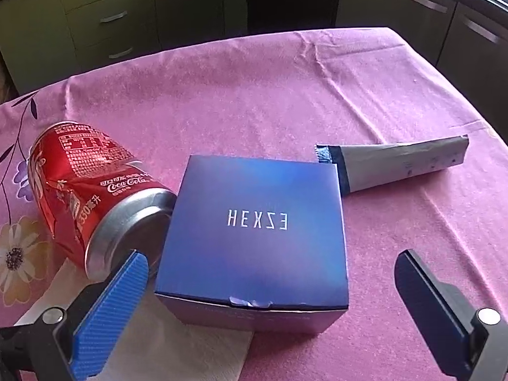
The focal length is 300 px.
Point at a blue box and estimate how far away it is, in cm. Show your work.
Position in the image: (255, 247)
Edges: (166, 239), (345, 250)
Span in pixels = √((345 − 166)² + (250 − 239)²) = 179 px
Physical span ≈ 7.5 cm
Depth = focal length × physical span / span in pixels = 300 × 7.5 / 179 = 12.6 cm
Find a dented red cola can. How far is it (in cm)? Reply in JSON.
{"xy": [103, 208], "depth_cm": 11.6}
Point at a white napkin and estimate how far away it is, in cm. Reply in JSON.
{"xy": [171, 375], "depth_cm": 12.1}
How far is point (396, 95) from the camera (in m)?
0.29
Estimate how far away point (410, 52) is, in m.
0.33
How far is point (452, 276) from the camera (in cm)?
16.4
